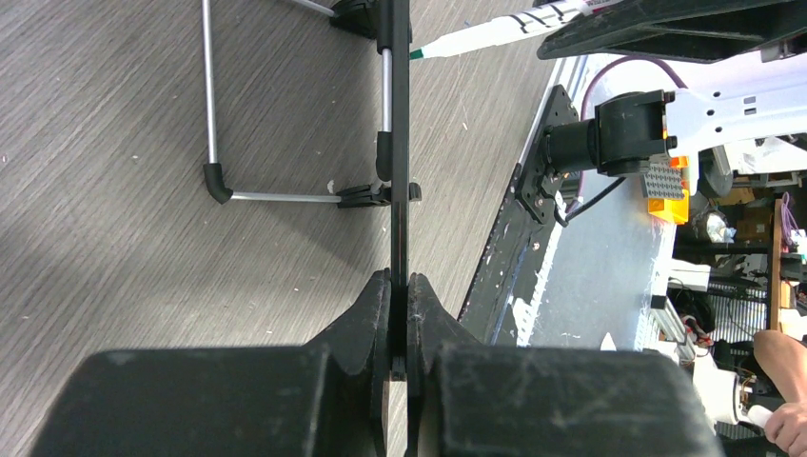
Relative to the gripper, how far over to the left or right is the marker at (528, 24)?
5.0 cm to the right.
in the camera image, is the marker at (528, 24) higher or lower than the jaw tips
Higher.
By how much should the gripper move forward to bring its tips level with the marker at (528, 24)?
7.7 cm.
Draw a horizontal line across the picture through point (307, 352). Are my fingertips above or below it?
Above.
